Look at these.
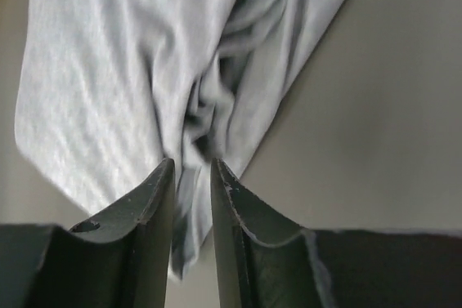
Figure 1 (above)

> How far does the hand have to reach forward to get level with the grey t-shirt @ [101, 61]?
10.0 centimetres
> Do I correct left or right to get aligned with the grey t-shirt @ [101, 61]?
Left
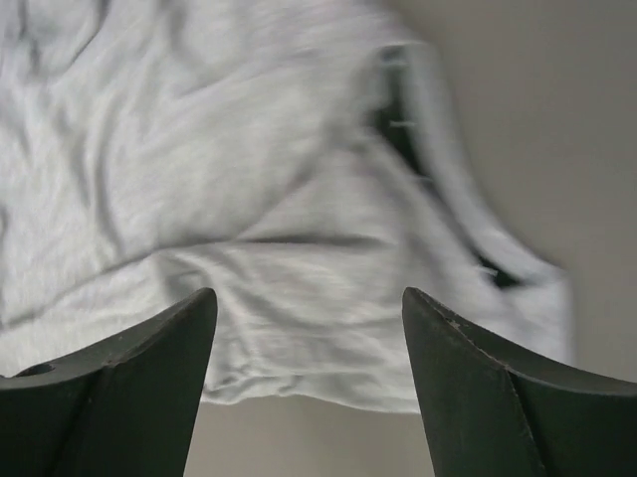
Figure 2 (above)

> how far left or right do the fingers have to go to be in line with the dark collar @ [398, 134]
Right 4.6 centimetres
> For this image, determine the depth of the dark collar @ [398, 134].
20.4 centimetres
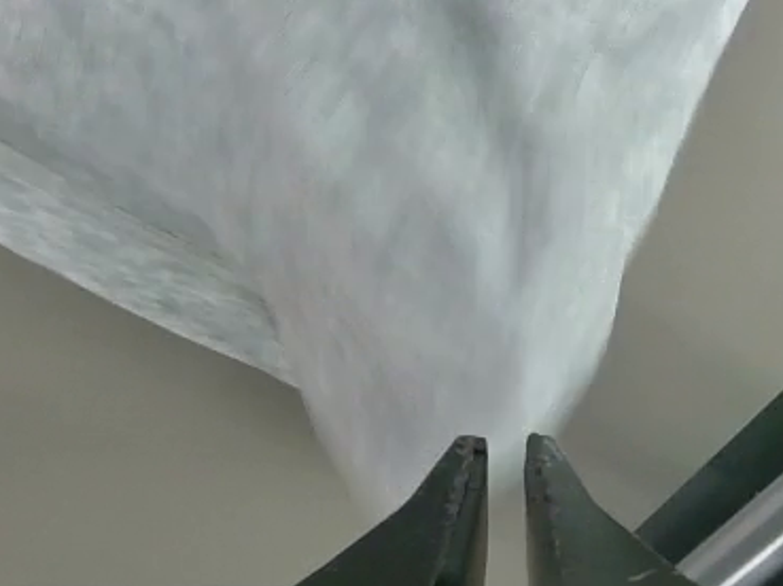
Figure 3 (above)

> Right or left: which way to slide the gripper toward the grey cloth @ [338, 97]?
Left
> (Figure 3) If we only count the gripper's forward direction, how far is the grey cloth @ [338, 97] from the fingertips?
5.9 centimetres
